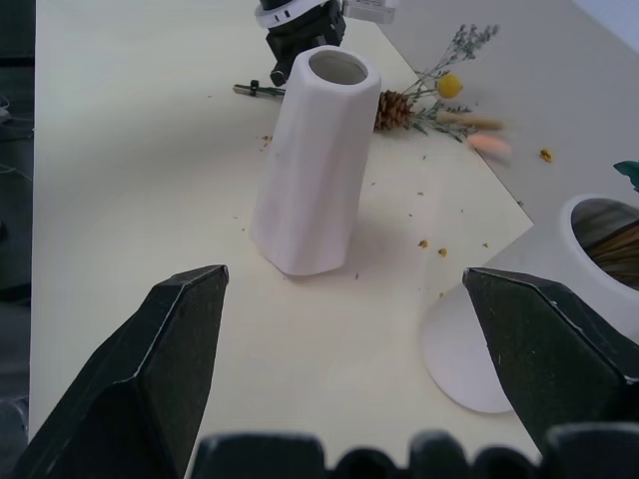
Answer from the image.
**Question:** slim vase visible? Answer in JSON.
**Answer:** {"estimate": true}

